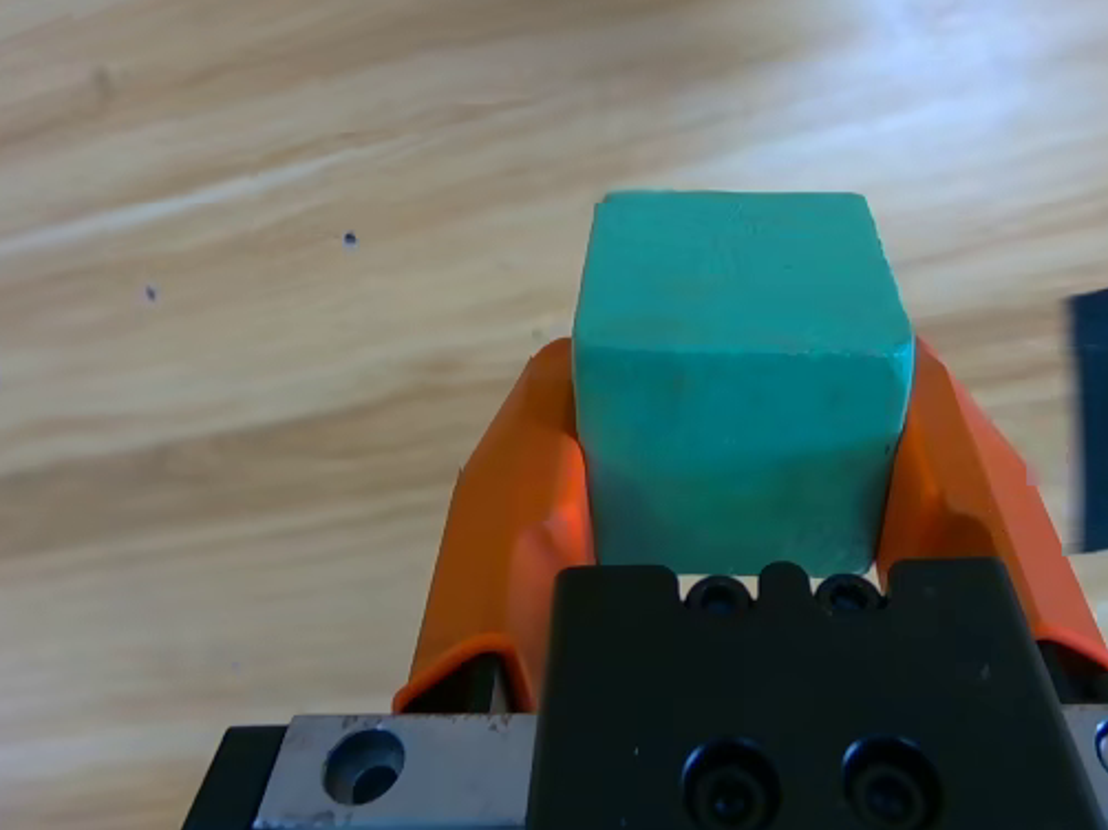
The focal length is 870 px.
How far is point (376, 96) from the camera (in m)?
0.22
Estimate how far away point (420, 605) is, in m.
0.32
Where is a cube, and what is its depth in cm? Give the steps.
Location: (738, 378)
Endpoints: (574, 384), (910, 384)
Size in pixels = 910 - 574 = 336 px
Actual size ≈ 4.2 cm
Depth = focal length · actual size / size in pixels = 870 · 4.2 / 336 = 10.9 cm
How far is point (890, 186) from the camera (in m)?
0.22
